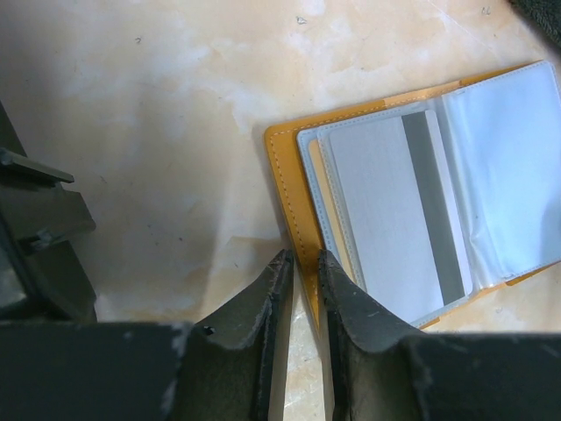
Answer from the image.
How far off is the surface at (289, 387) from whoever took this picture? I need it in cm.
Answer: Looking through the camera, the surface at (289, 387) is about 14.8 cm away.
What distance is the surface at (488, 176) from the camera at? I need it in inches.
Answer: Seen from the camera, the surface at (488, 176) lies at a depth of 6.4 in.
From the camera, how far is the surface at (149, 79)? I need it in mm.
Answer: Along the camera's viewing axis, the surface at (149, 79) is 131 mm out.
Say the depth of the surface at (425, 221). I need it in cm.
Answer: Measured from the camera, the surface at (425, 221) is 15.7 cm away.
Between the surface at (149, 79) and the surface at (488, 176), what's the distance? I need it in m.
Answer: Between the surface at (149, 79) and the surface at (488, 176), the distance is 0.143 m.
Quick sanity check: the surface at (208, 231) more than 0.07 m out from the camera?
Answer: yes
